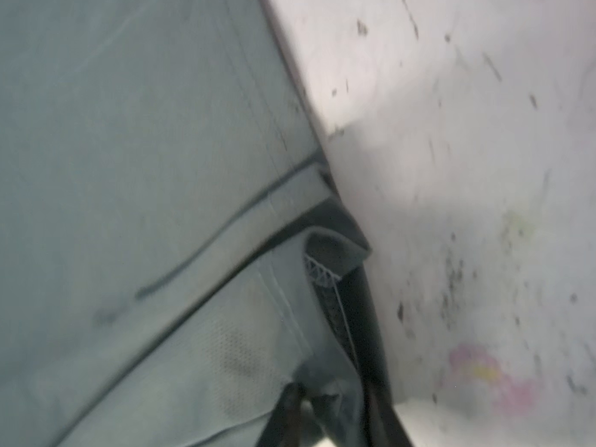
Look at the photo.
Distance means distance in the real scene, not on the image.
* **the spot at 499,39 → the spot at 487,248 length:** 0.059 m.
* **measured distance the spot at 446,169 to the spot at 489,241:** 0.025 m.
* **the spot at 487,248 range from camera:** 0.085 m.
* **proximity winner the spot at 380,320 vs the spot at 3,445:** The spot at 380,320.
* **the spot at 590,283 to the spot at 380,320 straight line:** 0.063 m.
